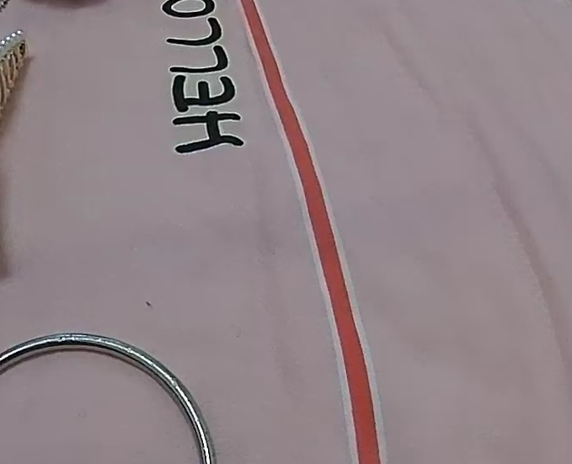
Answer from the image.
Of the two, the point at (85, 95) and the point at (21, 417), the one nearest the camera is the point at (21, 417).
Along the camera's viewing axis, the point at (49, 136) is 17 cm out.
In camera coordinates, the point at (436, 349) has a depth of 14 cm.
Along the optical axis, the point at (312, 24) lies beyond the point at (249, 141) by 5 cm.
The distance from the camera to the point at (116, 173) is 16 cm.
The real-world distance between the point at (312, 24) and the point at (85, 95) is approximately 11 cm.
